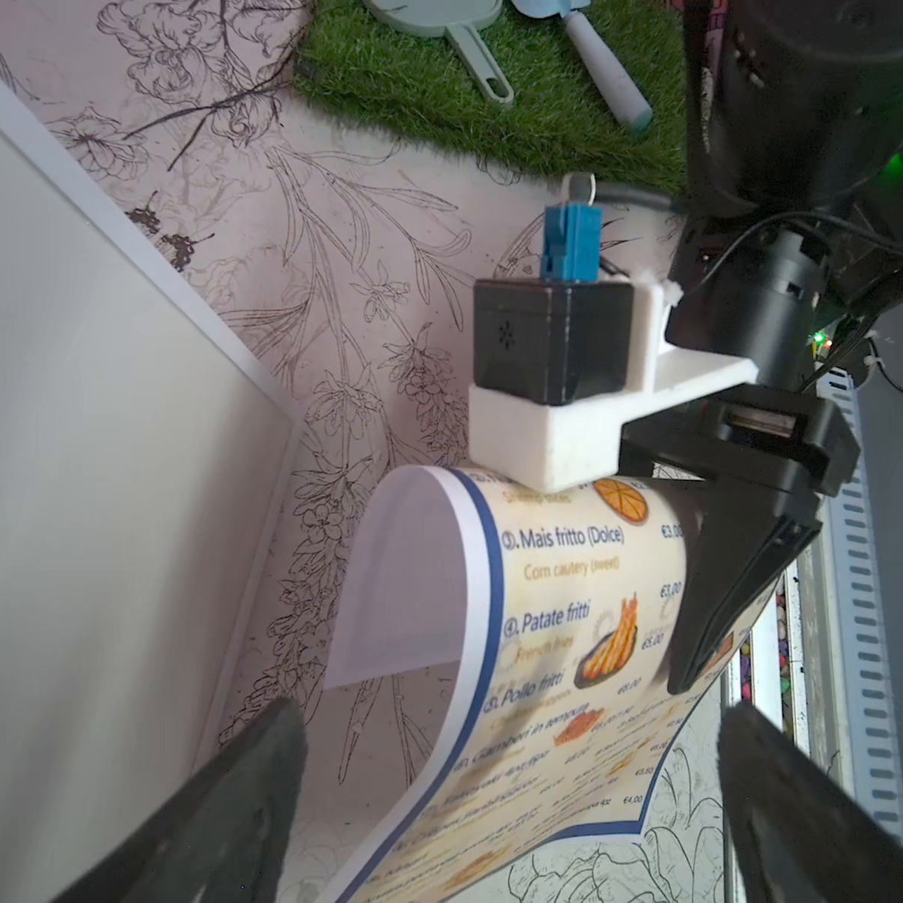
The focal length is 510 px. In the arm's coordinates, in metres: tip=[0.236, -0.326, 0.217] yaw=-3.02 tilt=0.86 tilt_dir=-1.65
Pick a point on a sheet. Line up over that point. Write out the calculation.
Sheet: at (569, 611)
Going straight down, the gripper lands at: (495, 716)
Offset right in the picture ~ 0.019 m
Offset up in the picture ~ 0.022 m
Picture right, in the arm's axes = (cos(yaw), sin(yaw)) = (cos(-3.02), sin(-3.02)) = (-0.993, -0.121)
Picture up, in the arm's axes = (-sin(yaw), cos(yaw)) = (0.121, -0.993)
Move = offset right * picture right + offset up * picture up = 0.019 * (-0.993, -0.121) + 0.022 * (0.121, -0.993) = (-0.016, -0.024) m
Target = tip + move = (0.236, -0.326) + (-0.016, -0.024) = (0.220, -0.350) m
Distance to move = sqrt((-0.016)**2 + (-0.024)**2) = 0.029 m
Lined up before moving (within 0.02 m)? 0.029 >= 0.02, so no
